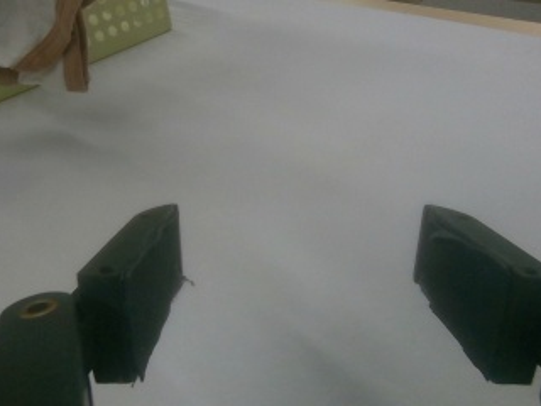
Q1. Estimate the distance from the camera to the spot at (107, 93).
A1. 12.7 inches

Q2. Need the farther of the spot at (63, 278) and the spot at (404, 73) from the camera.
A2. The spot at (404, 73)

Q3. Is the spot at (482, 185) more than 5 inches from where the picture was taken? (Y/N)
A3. Y

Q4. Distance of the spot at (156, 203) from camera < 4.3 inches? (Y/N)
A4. N

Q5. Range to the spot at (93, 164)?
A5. 9.7 inches

